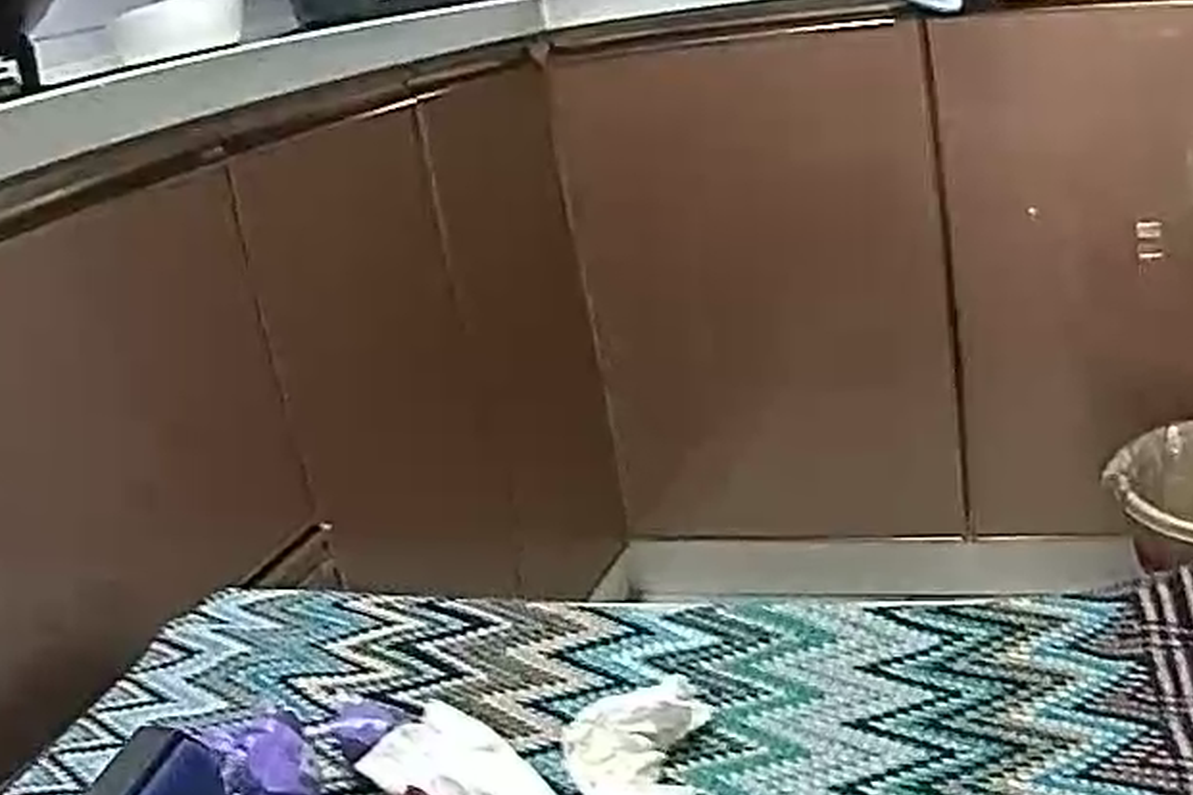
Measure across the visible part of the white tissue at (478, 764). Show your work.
Actual size ≈ 7.4 cm
Opposite edges: (380, 739), (547, 783)
Size in pixels = √((547 − 380)² + (783 − 739)²) = 173 px
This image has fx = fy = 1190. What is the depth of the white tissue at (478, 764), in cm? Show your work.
Distance = focal length × actual size / size in pixels = 1190 × 7.4 / 173 = 50.9 cm
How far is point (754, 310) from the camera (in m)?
1.40
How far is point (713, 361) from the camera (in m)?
1.44
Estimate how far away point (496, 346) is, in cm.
123.1
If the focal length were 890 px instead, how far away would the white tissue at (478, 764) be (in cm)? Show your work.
Distance = focal length × actual size / size in pixels = 890 × 7.4 / 173 = 38.1 cm
